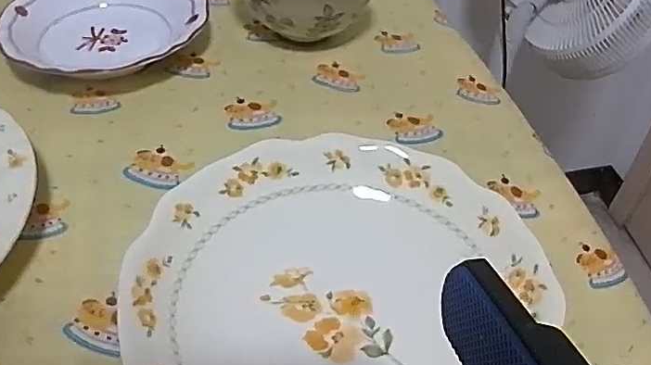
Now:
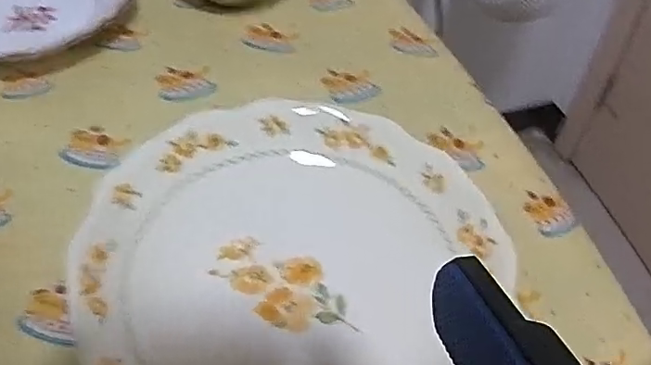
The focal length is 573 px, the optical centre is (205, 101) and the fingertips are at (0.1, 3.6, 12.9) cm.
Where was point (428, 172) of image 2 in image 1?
[485, 215]
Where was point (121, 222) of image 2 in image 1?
[177, 240]
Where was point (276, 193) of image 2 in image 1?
[333, 224]
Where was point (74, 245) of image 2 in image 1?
[129, 258]
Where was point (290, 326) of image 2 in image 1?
[335, 356]
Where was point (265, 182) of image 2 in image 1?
[323, 213]
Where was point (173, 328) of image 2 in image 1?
[219, 347]
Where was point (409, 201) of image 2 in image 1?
[463, 242]
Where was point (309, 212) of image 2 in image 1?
[363, 246]
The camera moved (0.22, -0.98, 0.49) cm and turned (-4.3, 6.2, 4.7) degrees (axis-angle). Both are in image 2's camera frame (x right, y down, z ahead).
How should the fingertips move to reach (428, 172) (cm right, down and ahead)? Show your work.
In image 1: (485, 215)
Lens distortion: too large to triangulate
Estimated depth ≈ 29.4 cm
Right of the camera ≈ 12.2 cm
Down from the camera ≈ 3.9 cm
Offset = (right, down, depth) − fingertips = (12.2, 3.9, 29.4) − (0.1, 3.6, 12.9) = (12.1, 0.3, 16.5) cm
Is that point where the fingertips would close? no
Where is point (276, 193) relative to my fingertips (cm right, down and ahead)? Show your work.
In image 1: (333, 224)
Lens distortion: too large to triangulate
Estimated depth ≈ 30.9 cm
Right of the camera = (x − centre x) × depth / focal length = (276 − 205) × 30.9 / 573 = 3.8 cm
Down from the camera = (y − centre y) × depth / focal length = (193 − 101) × 30.9 / 573 = 5.0 cm
Offset = (right, down, depth) − fingertips = (3.8, 5.0, 30.9) − (0.1, 3.6, 12.9) = (3.7, 1.4, 18.0) cm
Is that point where the fingertips would close? no
